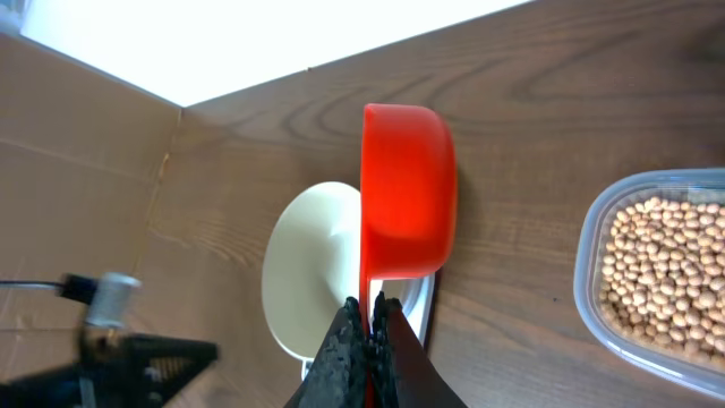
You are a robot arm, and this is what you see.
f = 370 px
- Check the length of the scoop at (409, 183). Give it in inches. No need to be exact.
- 2 in.
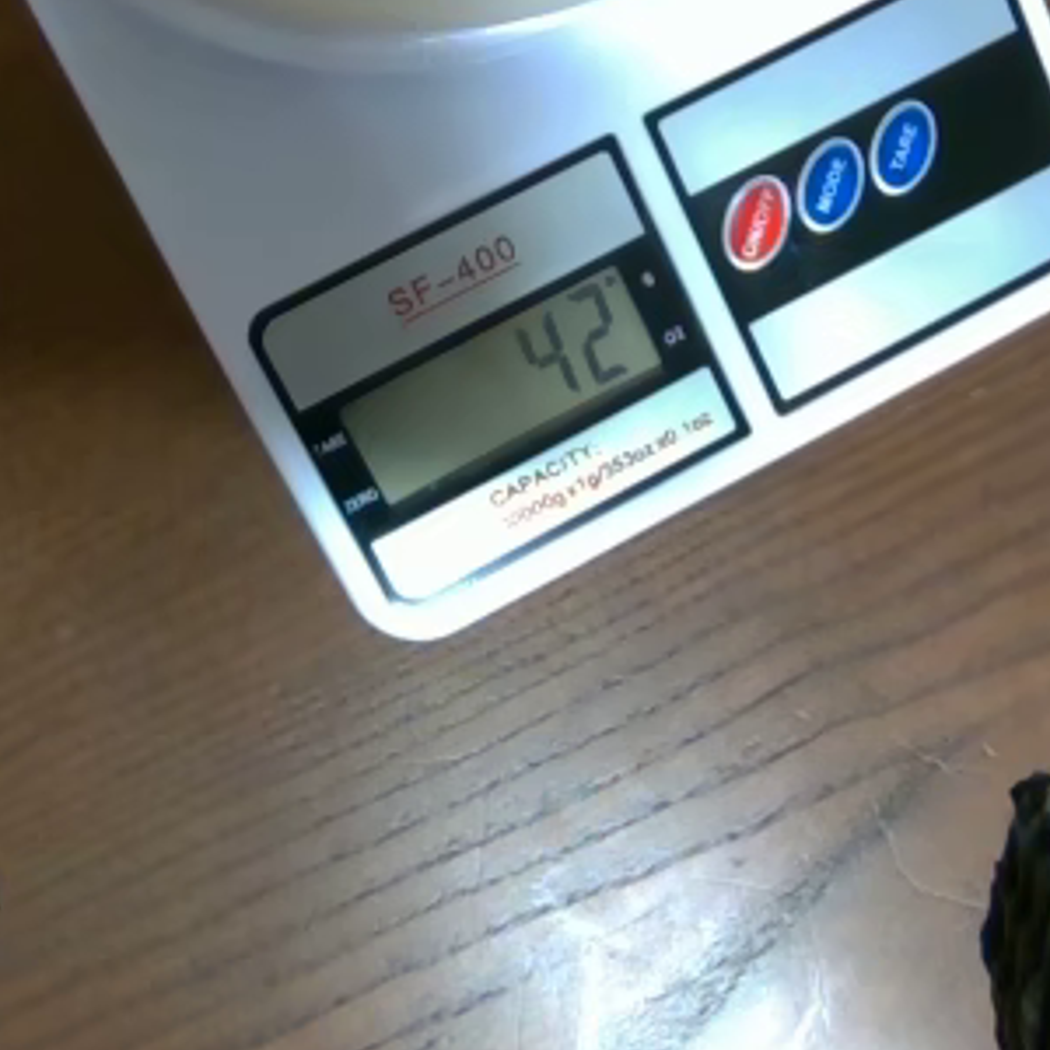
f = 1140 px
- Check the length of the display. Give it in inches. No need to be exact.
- 2 in.
